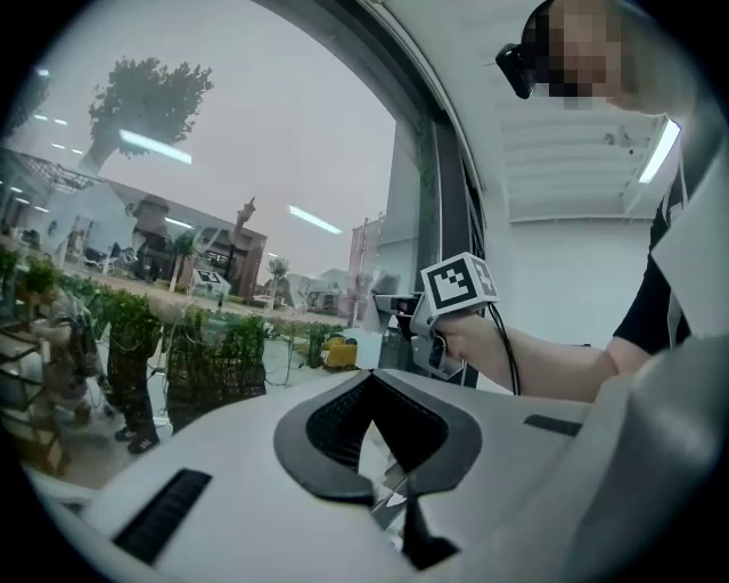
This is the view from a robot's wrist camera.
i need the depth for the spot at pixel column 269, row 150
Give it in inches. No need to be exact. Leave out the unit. 15
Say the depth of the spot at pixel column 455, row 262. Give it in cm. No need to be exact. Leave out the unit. 21
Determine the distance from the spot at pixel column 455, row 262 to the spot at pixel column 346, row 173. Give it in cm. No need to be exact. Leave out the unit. 58
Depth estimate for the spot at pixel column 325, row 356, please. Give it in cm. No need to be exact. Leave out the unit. 50
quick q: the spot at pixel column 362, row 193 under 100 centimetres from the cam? Yes.
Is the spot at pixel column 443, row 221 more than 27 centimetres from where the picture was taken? Yes.
